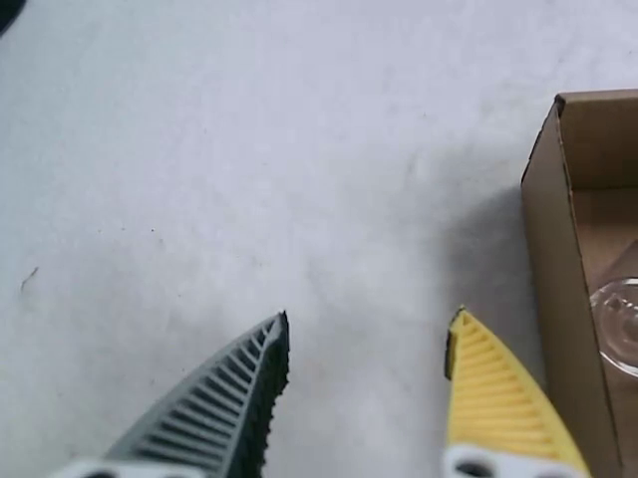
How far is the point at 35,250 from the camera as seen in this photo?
0.22 m

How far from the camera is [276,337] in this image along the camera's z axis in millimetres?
110

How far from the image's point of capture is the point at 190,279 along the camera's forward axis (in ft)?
0.66

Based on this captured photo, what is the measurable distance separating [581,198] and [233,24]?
0.22 metres

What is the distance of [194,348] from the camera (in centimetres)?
18.7

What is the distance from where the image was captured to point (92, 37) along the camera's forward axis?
29.8cm

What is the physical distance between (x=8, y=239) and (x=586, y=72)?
0.30 metres

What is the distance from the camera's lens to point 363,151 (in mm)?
222

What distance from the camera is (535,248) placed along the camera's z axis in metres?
0.17

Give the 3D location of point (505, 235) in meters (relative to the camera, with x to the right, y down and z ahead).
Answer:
(0.079, -0.002, 0.191)

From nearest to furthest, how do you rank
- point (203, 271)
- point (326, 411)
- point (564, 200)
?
point (564, 200) < point (326, 411) < point (203, 271)

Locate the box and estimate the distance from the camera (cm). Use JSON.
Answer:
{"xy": [553, 260], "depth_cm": 15.4}

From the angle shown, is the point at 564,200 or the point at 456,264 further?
the point at 456,264

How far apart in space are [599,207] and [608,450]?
11.3cm

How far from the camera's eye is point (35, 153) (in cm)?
25.4

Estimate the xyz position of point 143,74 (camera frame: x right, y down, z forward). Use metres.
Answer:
(-0.107, -0.100, 0.273)

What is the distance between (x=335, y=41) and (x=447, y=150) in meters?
0.10

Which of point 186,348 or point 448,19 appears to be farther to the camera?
point 448,19
